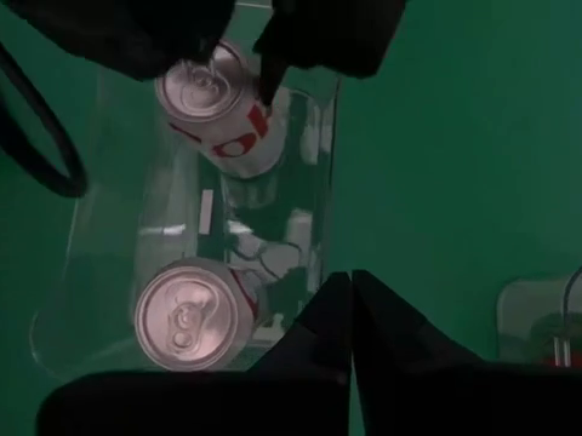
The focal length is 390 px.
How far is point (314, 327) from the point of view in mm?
71

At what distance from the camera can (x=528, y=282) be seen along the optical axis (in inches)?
12.76

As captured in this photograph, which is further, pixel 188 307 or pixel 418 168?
pixel 418 168

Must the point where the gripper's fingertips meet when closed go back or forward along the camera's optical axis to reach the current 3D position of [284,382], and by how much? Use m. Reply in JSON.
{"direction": "back", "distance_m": 0.074}

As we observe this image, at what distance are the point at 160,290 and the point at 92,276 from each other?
150 millimetres

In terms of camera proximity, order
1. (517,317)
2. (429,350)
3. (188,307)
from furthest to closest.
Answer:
(517,317)
(188,307)
(429,350)

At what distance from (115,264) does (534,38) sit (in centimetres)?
43.2

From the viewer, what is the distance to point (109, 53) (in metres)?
0.133

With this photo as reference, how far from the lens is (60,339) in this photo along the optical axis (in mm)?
329

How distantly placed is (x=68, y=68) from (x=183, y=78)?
0.211 metres

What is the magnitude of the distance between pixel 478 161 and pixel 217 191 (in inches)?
9.10

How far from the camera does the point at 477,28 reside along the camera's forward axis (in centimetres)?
36.4

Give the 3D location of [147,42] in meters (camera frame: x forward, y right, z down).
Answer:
(0.128, -0.046, -0.057)

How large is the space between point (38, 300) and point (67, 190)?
3.82 inches

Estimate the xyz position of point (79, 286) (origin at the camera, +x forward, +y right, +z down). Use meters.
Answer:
(0.336, -0.179, 0.058)

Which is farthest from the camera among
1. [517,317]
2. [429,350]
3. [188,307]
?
[517,317]

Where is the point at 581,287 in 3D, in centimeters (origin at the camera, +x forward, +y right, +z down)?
(32.1, 24.4, 5.9)

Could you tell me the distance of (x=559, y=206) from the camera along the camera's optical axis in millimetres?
334

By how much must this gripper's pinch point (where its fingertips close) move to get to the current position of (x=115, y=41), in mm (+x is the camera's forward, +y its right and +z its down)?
(18, -69, -75)

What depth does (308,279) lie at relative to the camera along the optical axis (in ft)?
1.086

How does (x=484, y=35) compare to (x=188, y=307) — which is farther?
(x=484, y=35)

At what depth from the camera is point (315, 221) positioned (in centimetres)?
33.9

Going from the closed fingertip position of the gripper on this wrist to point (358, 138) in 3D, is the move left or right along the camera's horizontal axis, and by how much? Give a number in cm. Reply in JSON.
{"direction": "right", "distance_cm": 4.7}

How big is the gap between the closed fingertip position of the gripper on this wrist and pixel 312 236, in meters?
0.228

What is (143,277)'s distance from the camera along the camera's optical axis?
0.336 m
